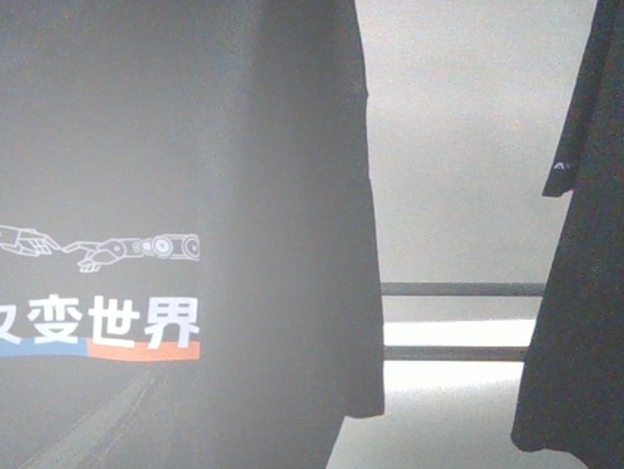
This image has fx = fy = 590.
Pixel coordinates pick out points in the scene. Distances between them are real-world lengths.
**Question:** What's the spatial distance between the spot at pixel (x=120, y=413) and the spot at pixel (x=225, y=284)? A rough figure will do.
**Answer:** Around 20 cm, point to point.

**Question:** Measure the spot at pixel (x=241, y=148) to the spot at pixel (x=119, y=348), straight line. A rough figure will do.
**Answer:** About 14 cm apart.

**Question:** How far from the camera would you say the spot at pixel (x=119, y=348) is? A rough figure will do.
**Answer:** 33 cm from the camera.

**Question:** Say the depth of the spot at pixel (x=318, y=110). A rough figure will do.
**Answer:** 30 cm from the camera.

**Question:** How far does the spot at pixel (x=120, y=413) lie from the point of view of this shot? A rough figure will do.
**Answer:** It's 9 cm away.

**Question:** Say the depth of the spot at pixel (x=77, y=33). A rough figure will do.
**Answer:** 25 cm from the camera.

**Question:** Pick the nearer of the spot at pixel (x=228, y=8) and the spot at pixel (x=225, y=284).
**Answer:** The spot at pixel (x=228, y=8), I think.

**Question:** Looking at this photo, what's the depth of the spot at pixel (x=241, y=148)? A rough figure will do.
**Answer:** It's 26 cm away.

